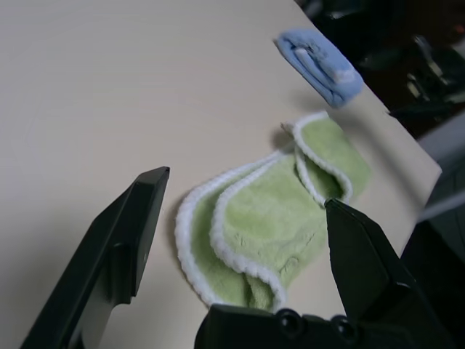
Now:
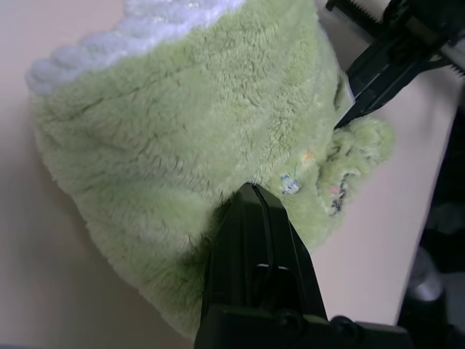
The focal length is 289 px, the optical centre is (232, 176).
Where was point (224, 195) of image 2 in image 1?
[286, 239]
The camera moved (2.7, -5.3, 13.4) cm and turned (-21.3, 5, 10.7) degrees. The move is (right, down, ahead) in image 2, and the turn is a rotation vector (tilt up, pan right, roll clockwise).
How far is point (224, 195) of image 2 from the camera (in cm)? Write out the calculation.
Same point in image 1: (286, 239)
Lens distortion: small
Corrected for the turn = (286, 239) rotated by (21.3, -5, -10.7) degrees = (260, 122)
Parallax in y = 122 - 195 = -73 px
Pixels from centre = 122 - 176 = -54 px
Depth = (focal length · move down - pixels from centre · move ahead) / parallax = (289 · (-5.3) - (-54) · 13.4) / (-73) = (-1531.7 - (-723.6)) / (-73) = -808.1 / (-73) = 11.1 cm
